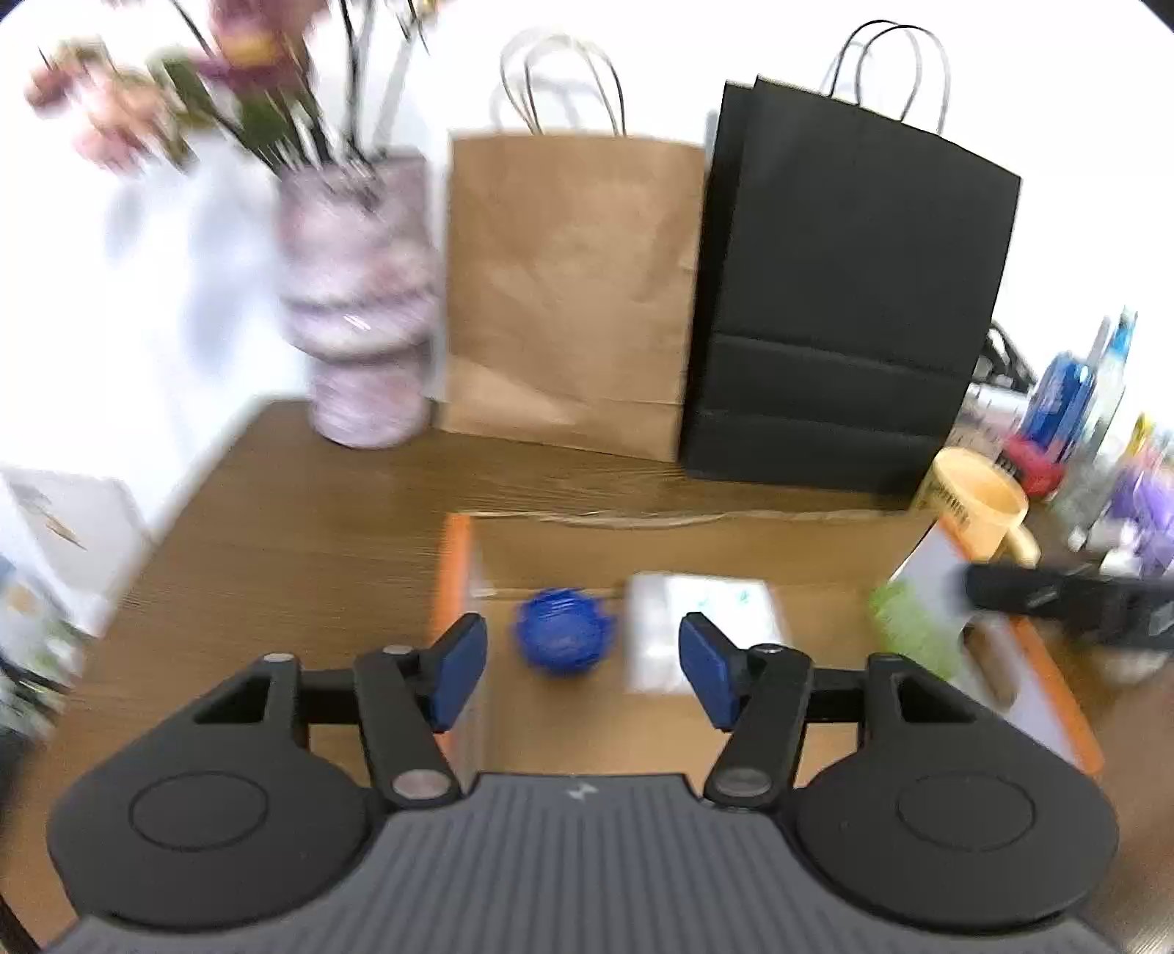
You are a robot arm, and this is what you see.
Input: Claim one: the black paper bag at (853, 253) is bigger than the blue lid at (564, 627). Claim two: the blue lid at (564, 627) is bigger than the black paper bag at (853, 253). Which claim is true, claim two or claim one?
(A) claim one
(B) claim two
Output: A
Input: A case fits the brown paper bag at (572, 236) snugly. Would there be room to spare if the blue lid at (564, 627) were put in it instead?
(A) no
(B) yes
Output: B
